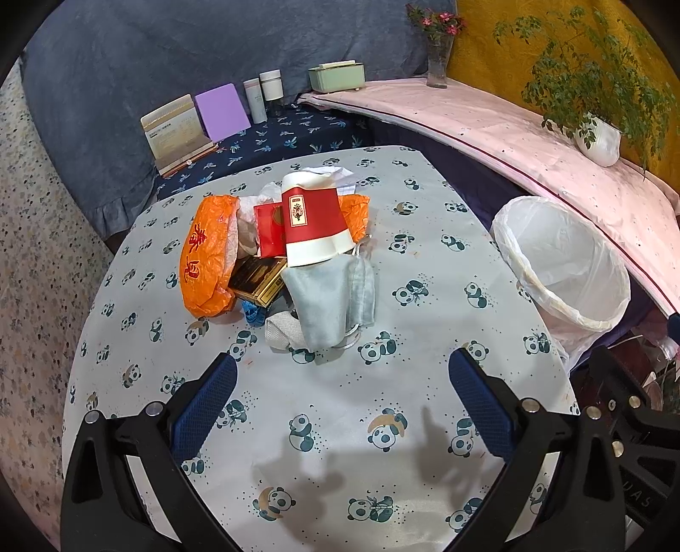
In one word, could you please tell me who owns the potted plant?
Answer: Unknown
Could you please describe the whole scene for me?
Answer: A table with a light panda-print cover holds a pile of mixed items, including bags, red packaging and pale fabric. Behind it are a dark patterned surface with containers and a pink-covered surface with plants, in front of blue-grey and yellow cloth. Two dark gripper fingers with blue pads reach in from the bottom.
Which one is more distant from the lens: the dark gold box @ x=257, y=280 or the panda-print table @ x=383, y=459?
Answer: dark gold box
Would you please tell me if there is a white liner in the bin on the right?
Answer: Yes, there is.
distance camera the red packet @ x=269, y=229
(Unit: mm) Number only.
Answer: 262
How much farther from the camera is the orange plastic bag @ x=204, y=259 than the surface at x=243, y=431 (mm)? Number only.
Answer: 54
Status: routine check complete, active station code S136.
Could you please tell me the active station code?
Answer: S136
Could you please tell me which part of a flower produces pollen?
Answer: The anther
